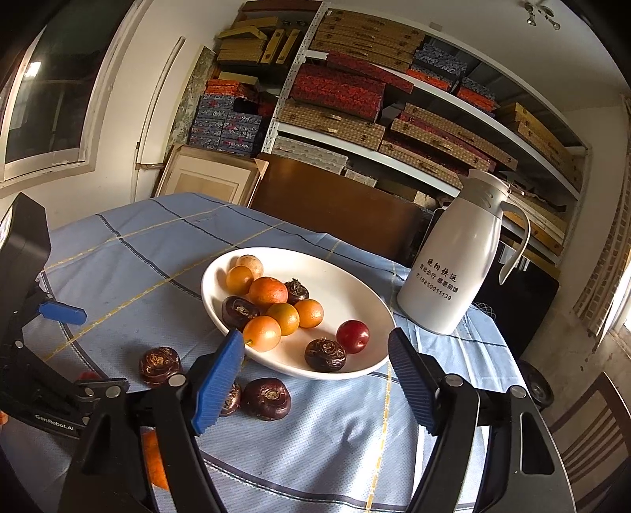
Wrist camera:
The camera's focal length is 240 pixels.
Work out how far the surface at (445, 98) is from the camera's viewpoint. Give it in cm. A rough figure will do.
Close to 88 centimetres.

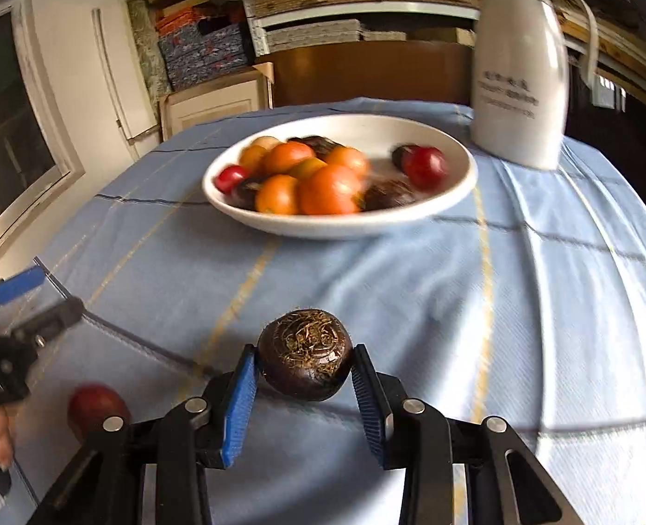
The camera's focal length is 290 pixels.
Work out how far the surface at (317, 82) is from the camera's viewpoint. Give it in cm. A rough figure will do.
Close to 101 centimetres.

